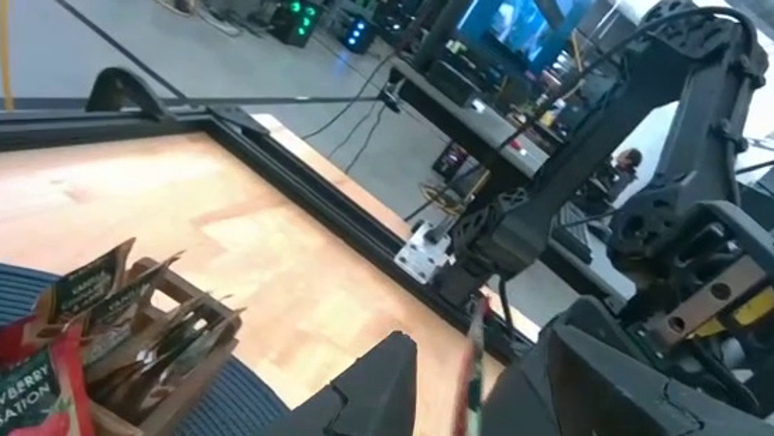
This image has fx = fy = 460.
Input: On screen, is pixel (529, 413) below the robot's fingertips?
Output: Yes
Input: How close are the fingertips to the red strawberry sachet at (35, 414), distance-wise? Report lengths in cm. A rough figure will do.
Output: 17 centimeters
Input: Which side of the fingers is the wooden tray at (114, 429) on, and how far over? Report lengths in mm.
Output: Left 152 millimeters
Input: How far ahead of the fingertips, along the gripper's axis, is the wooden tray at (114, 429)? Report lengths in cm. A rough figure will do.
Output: 6 centimeters
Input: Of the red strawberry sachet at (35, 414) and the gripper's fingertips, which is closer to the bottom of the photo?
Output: The red strawberry sachet at (35, 414)
